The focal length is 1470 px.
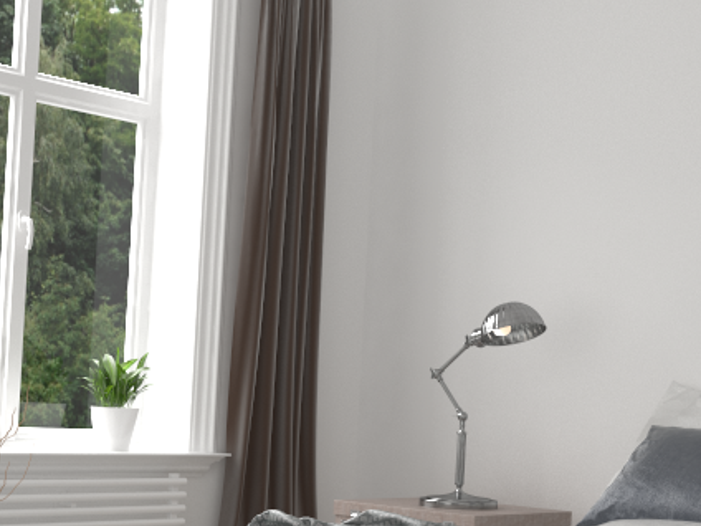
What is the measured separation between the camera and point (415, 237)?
5.90 meters

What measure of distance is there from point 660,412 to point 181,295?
189cm

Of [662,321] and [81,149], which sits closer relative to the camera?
[662,321]

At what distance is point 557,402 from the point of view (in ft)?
17.4

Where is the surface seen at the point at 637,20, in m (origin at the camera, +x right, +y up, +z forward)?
(1.02, 0.86, 5.22)

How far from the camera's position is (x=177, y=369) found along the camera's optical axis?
555cm

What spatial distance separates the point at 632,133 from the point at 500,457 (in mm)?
1303

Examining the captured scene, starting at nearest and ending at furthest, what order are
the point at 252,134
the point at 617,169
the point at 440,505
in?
1. the point at 440,505
2. the point at 617,169
3. the point at 252,134

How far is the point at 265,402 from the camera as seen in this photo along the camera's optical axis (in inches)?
218

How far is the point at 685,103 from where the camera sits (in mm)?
5038

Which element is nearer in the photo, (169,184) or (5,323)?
(5,323)

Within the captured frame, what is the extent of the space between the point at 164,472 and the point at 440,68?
6.30ft

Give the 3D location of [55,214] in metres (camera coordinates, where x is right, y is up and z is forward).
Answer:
(-1.06, 0.17, 5.49)

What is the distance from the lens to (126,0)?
574 cm

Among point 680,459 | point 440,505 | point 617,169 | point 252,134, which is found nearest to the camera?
point 680,459

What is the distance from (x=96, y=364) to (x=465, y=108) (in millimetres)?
1714

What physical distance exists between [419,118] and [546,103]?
2.14ft

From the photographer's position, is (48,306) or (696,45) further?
(48,306)

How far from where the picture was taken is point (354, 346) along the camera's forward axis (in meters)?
6.03

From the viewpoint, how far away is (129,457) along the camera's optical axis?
5159 mm

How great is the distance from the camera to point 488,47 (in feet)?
18.8

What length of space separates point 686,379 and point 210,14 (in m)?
2.23

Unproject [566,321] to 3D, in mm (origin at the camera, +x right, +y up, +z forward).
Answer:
(787, -213, 5309)
